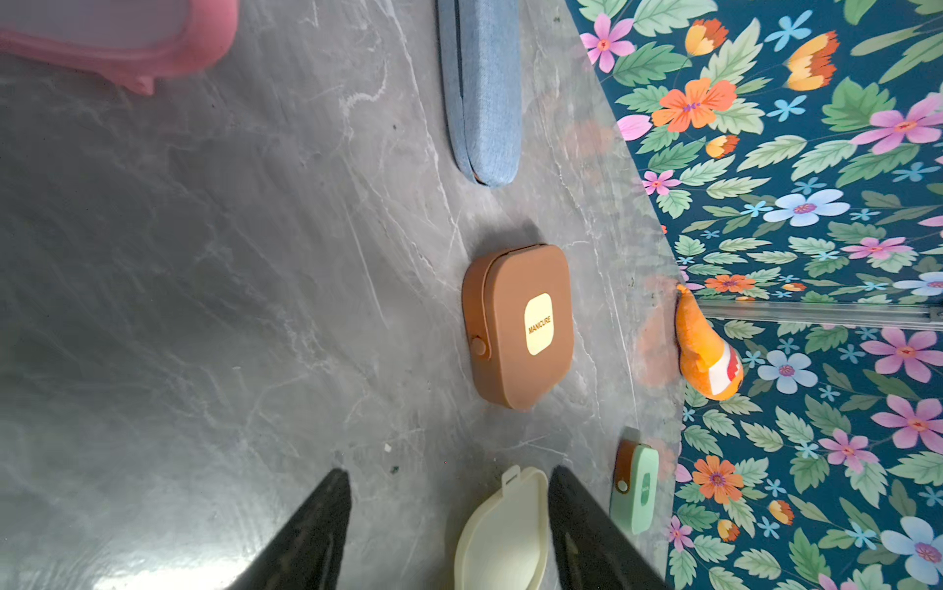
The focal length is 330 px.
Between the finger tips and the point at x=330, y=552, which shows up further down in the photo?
the point at x=330, y=552

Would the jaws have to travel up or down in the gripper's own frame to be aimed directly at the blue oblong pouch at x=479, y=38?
up

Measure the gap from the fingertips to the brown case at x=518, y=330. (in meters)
approx. 0.143m

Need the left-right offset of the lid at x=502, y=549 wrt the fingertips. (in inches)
1.5in right

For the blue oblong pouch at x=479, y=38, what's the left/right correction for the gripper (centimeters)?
1.4cm right

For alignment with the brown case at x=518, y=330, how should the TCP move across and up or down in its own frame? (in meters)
0.044m right, 0.035m down

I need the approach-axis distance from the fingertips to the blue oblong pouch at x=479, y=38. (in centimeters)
approx. 16.6cm

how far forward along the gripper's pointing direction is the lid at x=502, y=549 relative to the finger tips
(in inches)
approx. 3.5in

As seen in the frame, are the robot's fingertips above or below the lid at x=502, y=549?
above

